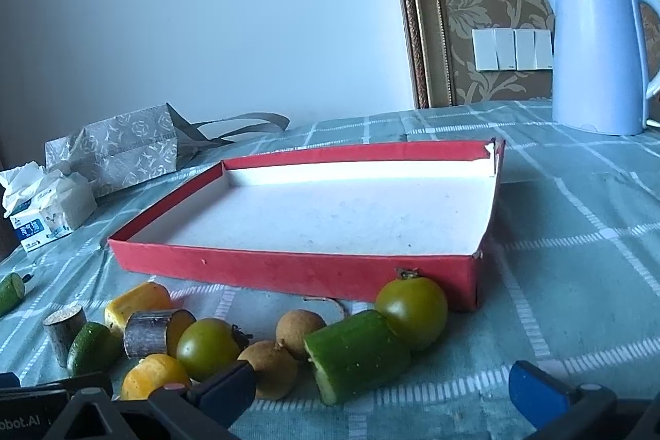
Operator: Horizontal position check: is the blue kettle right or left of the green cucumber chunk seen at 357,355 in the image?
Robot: right
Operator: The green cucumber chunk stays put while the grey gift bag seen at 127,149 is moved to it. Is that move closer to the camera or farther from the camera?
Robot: closer
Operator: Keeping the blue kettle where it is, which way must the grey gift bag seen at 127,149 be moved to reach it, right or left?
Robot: right
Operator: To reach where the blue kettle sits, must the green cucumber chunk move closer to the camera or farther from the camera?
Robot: farther
